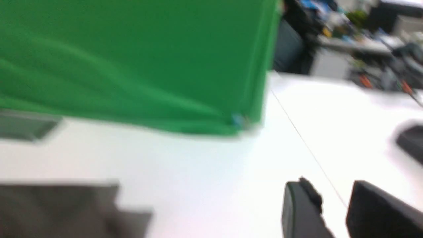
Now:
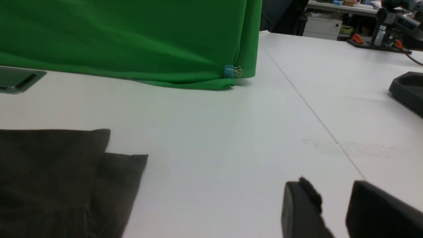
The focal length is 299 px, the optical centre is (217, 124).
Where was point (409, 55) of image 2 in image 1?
[416, 97]
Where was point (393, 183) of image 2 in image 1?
out of view
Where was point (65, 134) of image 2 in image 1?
[78, 188]
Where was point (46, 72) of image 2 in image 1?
[63, 119]
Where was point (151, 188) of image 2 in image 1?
out of view
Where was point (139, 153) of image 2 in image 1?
[146, 209]
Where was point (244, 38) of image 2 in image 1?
[250, 89]
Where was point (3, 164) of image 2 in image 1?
[20, 220]
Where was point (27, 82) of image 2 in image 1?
[47, 131]
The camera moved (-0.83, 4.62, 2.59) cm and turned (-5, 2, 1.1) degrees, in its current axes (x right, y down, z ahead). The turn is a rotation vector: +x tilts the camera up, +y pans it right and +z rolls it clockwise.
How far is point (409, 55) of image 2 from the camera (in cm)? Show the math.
Same point in image 1: (416, 97)
Lens distortion: small
Corrected for the turn = (416, 97) rotated by (5, -2, -1.1) degrees = (403, 68)
Disparity in y = 68 - 55 = 13 px
Pixels from centre = 68 - 124 = -56 px
Depth = (focal length * move down - pixels from centre * move ahead) / disparity = (299 * 4.62 - (-56) * 2.59) / 13 = (1381.38 - (-145.04)) / 13 = 1526.42 / 13 = 117.4 cm
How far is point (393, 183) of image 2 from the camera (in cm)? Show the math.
Same point in image 1: out of view, so can't triangulate
Depth by eye ≈ 41.9 cm
